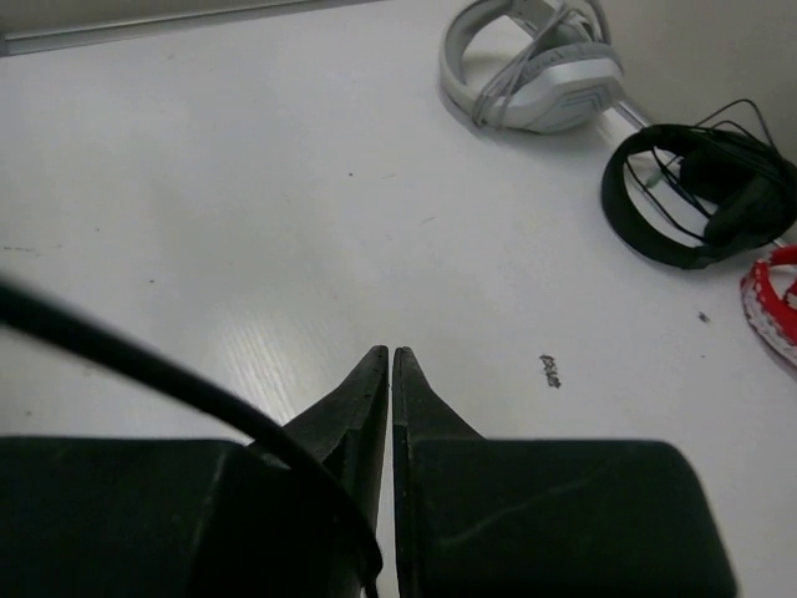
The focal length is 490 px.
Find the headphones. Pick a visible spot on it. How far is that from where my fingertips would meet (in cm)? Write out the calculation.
Where the fingertips would meet: at (390, 358), depth ≈ 14.9 cm
Headphones: at (563, 80), depth ≈ 46.8 cm
Forward = object depth − fingertip depth = 46.8 − 14.9 = 31.9 cm
Right of the fingertips ≈ 15.4 cm
Down from the fingertips ≈ -22.6 cm
Distance = √(forward² + right² + down²) = √(31.9² + 15.4² + (-22.6)²) = 42.0 cm
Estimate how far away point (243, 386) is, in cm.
34.3
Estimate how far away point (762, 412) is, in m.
0.39
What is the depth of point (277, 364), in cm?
35.6
